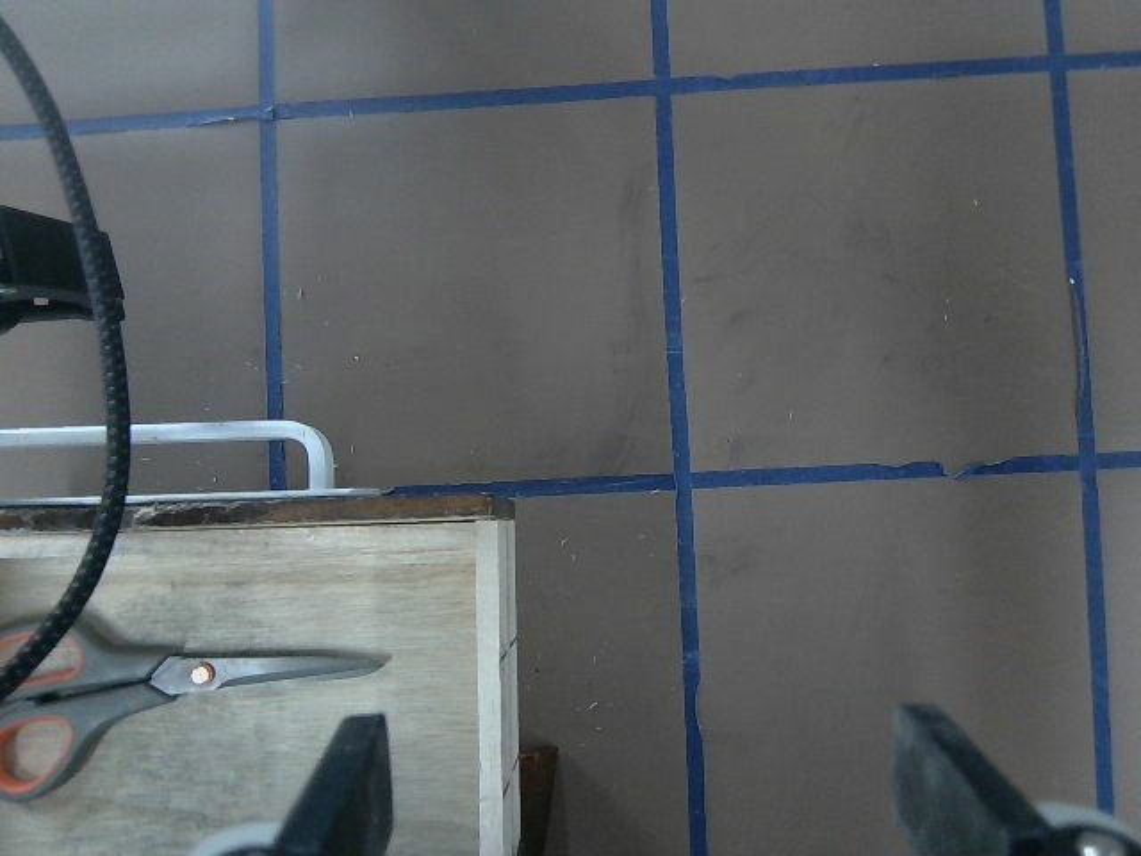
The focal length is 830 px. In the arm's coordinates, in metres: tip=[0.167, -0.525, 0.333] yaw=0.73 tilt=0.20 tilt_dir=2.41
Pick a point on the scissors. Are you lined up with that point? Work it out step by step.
Scissors: pixel (109, 682)
Where the gripper would land: (614, 579)
Offset right in the picture ≈ -0.227 m
Offset up in the picture ≈ -0.030 m
Picture right, in the arm's axes = (cos(yaw), sin(yaw)) = (cos(0.73), sin(0.73)) = (0.745, 0.667)
Picture up, in the arm's axes = (-sin(yaw), cos(yaw)) = (-0.667, 0.745)
Move = offset right × picture right + offset up × picture up = -0.227 × (0.745, 0.667) + (-0.030) × (-0.667, 0.745) = (-0.149, -0.174) m
Goal = tip + move = (0.167, -0.525) + (-0.149, -0.174) = (0.018, -0.699) m
Distance to move = √((-0.149)² + (-0.174)²) = 0.229 m
Lined up (within 0.02 m)? 0.229 ≥ 0.02, so no
